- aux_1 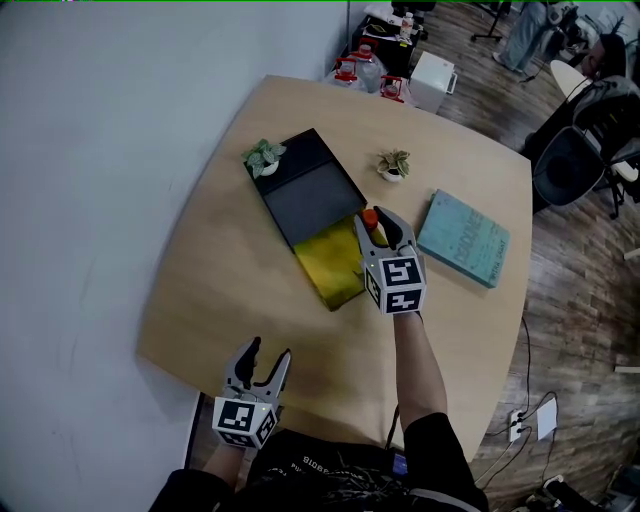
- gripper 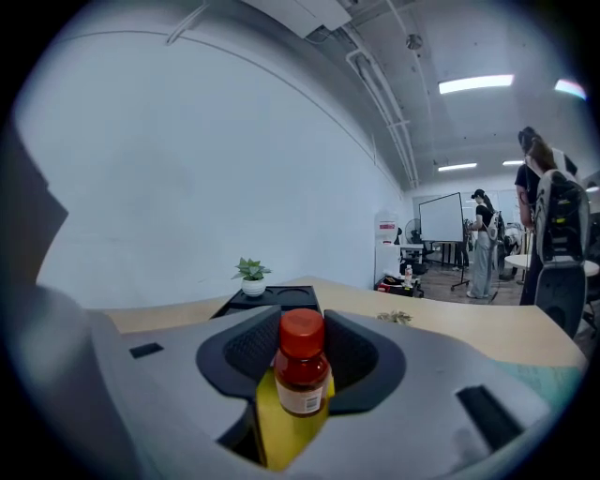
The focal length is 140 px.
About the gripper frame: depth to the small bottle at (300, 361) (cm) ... 8.9
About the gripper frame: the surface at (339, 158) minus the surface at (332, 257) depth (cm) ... 16.4
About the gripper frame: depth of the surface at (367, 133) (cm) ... 201.7
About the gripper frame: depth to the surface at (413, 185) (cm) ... 390.6
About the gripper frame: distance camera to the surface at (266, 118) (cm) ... 68.2
